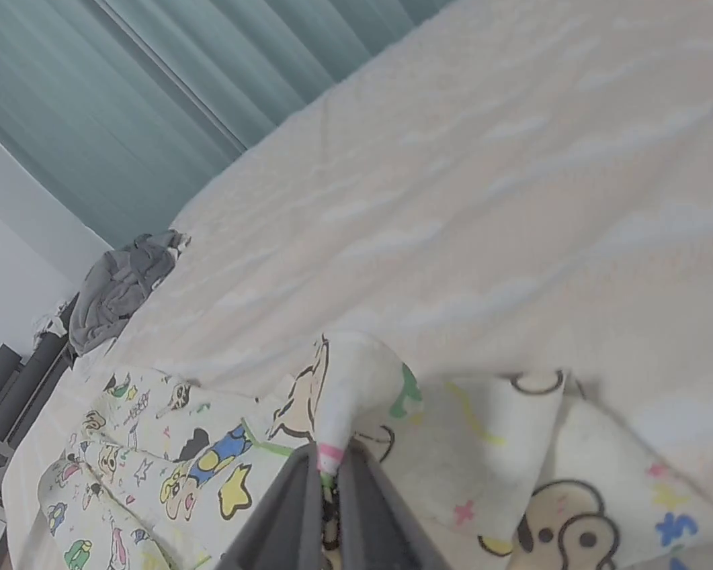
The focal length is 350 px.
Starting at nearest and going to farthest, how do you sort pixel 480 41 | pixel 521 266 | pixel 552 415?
pixel 552 415 < pixel 521 266 < pixel 480 41

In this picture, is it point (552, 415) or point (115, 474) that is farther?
point (115, 474)

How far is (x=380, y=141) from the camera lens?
0.395 meters

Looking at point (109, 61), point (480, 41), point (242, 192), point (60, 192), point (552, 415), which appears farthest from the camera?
point (60, 192)

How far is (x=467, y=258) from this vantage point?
0.608 feet

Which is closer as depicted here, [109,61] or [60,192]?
[109,61]

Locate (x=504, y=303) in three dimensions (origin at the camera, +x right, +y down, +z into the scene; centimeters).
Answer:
(6.8, 0.9, 15.4)

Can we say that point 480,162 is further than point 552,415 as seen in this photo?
Yes

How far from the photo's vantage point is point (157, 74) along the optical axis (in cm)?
130.9

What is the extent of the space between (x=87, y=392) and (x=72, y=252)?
2265 millimetres

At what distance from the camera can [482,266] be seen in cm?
17.5

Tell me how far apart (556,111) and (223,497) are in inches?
12.21

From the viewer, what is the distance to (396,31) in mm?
1120

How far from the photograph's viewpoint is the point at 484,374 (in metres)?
0.139

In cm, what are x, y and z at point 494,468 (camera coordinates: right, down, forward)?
(4.1, 5.4, 9.4)

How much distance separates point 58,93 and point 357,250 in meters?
2.291

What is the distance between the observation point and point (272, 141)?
1003 mm

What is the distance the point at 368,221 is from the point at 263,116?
145.1 centimetres

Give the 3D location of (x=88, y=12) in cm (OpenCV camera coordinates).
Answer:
(-123.9, -128.9, 105.1)

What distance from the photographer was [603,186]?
152 mm

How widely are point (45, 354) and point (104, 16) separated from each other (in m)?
2.132

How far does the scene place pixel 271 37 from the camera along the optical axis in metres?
1.187

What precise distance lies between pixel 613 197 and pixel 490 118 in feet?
0.494
